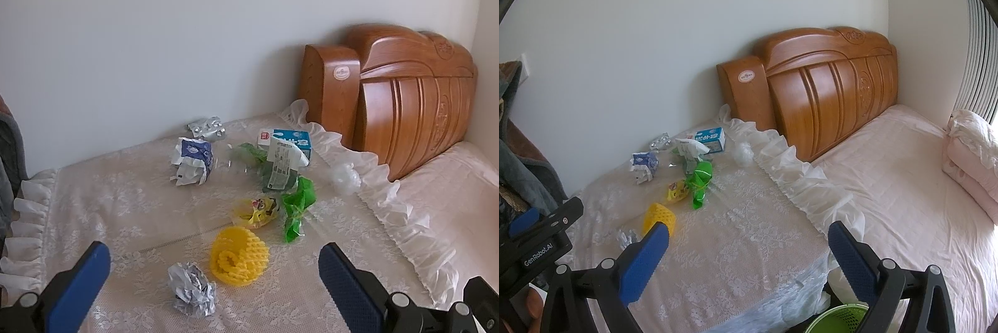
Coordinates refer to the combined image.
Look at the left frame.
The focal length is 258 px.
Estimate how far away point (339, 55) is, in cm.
51.6
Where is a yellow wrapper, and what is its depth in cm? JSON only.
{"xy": [258, 212], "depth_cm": 37.8}
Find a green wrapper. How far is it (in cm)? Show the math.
Pixel: (296, 209)
Edge pixels: (284, 233), (306, 178)
Apparent span = sqrt((306 - 284)^2 + (233 - 178)^2) = 59 px
Physical span ≈ 9.1 cm
Distance from the camera = focal length * physical span / apparent span = 258 * 9.1 / 59 = 39.8 cm
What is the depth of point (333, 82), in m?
0.535
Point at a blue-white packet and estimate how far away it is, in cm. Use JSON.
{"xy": [192, 161], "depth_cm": 44.8}
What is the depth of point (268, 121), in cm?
63.3
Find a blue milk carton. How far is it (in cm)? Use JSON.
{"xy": [301, 138], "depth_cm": 49.6}
